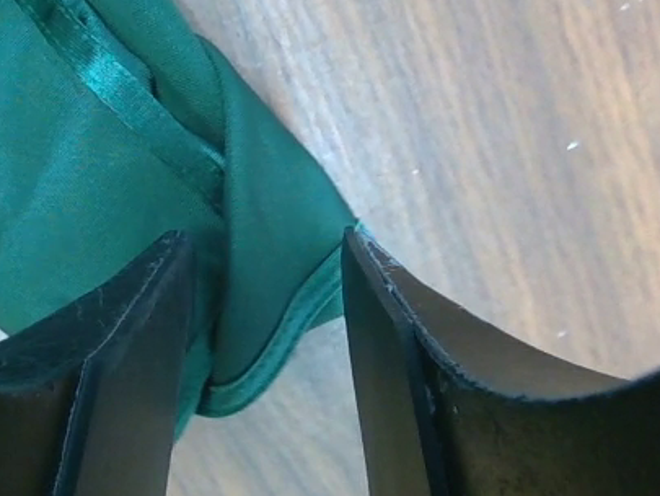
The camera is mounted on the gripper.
What is the current distance between the fingertips and the cloth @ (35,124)? Reply in plain English.
The cloth lies roughly 2.4 inches from the fingertips.
